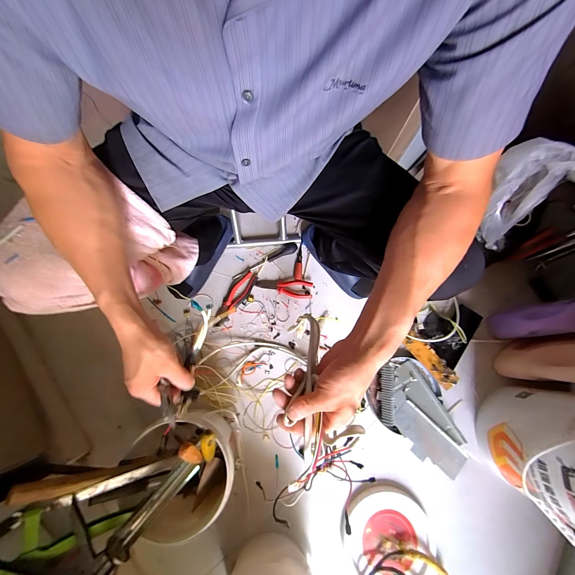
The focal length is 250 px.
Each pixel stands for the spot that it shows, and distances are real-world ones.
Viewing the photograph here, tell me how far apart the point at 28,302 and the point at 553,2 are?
588 mm

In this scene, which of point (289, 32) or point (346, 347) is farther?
point (346, 347)

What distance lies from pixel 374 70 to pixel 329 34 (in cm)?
4.2

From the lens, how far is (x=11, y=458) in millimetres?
516

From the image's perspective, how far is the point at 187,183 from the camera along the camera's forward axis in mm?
413

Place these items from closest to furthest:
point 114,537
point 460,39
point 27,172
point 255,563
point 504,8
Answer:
point 504,8, point 460,39, point 27,172, point 114,537, point 255,563

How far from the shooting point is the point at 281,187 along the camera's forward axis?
42.9 centimetres

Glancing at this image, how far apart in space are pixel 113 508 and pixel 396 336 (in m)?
0.78

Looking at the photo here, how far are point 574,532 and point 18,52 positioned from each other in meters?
1.07

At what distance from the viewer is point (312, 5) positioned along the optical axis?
0.17m

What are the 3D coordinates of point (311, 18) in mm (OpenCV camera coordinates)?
(17, -191, 178)

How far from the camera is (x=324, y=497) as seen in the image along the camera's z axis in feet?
2.21

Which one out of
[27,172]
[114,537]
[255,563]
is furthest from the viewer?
[255,563]

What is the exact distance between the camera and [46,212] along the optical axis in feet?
0.97

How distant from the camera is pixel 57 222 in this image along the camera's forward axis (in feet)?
0.98

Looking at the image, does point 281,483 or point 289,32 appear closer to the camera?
point 289,32

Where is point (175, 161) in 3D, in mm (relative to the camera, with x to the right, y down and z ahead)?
(-176, -198, 396)

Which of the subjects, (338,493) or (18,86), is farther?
(338,493)

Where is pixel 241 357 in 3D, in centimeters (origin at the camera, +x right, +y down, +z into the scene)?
(-13.3, 20.1, 72.4)

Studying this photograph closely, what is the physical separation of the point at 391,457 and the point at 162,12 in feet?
2.90

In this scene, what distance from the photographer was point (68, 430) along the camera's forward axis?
63.1cm

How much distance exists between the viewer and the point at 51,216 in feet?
0.97

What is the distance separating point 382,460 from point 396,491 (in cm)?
7.8
